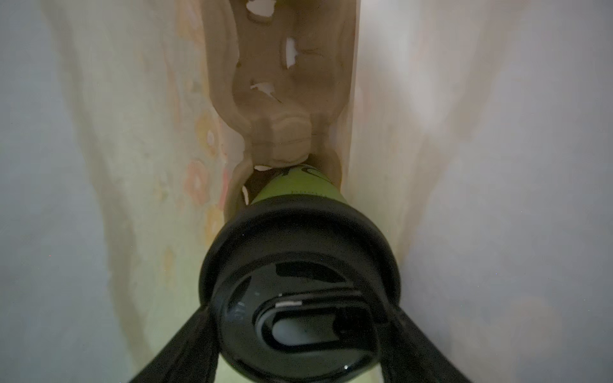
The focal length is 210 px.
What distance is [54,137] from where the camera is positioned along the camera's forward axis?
0.581 feet

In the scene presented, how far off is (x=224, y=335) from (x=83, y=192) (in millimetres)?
207

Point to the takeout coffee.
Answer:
(295, 192)

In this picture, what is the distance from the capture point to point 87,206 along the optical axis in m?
0.19

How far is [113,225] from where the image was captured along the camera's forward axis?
0.640 feet

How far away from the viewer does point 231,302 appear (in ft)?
0.22

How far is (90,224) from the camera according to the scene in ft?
0.64

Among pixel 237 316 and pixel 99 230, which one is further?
pixel 99 230

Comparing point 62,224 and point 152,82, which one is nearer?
point 152,82

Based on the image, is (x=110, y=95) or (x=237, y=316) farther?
(x=110, y=95)

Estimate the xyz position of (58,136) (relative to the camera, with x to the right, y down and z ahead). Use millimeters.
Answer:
(-198, -35, 177)

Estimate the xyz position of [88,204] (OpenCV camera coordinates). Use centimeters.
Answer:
(-18.6, 1.9, 19.1)

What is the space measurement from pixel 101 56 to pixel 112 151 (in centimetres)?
6.8

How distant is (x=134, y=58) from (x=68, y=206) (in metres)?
0.14

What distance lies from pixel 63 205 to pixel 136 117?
103 millimetres

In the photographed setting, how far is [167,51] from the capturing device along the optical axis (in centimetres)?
16.0

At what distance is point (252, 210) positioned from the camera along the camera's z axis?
0.08 meters

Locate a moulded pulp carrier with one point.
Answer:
(285,99)

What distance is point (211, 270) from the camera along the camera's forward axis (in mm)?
78
